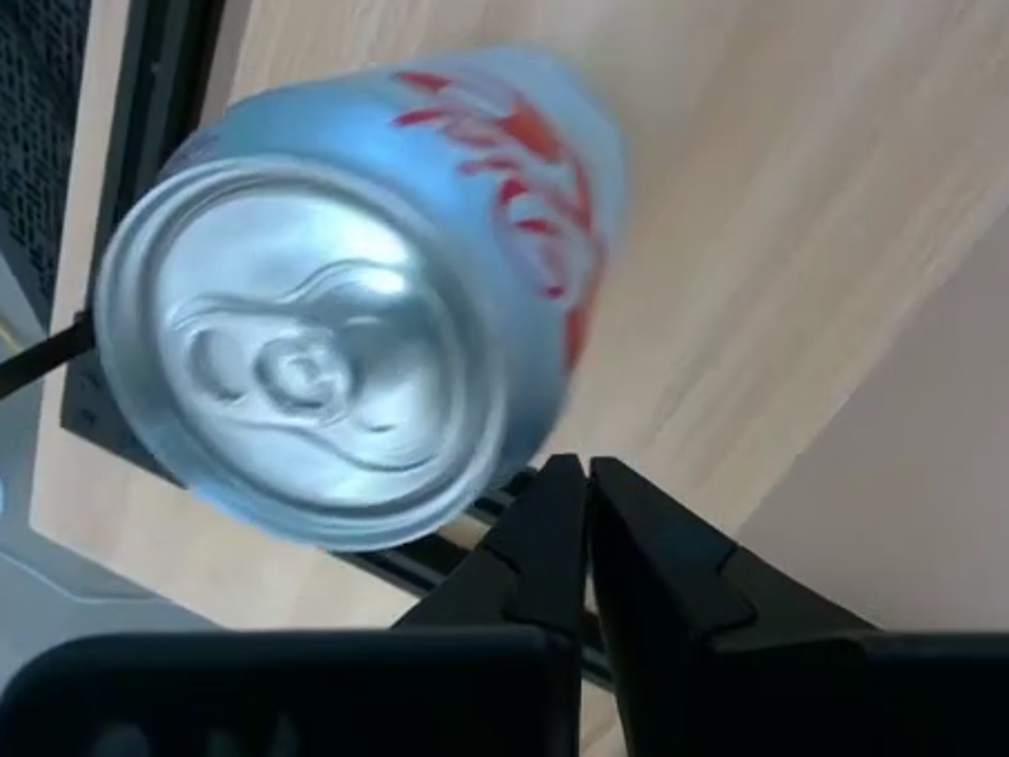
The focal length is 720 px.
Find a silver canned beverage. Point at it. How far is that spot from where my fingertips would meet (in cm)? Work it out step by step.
Where the fingertips would meet: at (583, 492), depth ≈ 11.0 cm
Silver canned beverage: at (364, 243), depth ≈ 9.4 cm
Ahead = object depth - fingertip depth = 9.4 - 11.0 = -1.6 cm
Right of the fingertips ≈ -3.0 cm
Down from the fingertips ≈ -3.5 cm
Distance = √(ahead² + right² + down²) = √((-1.6)² + (-3.0)² + (-3.5)²) = 4.9 cm
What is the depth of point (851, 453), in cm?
24.4
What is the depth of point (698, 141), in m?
0.169
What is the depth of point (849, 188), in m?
0.166
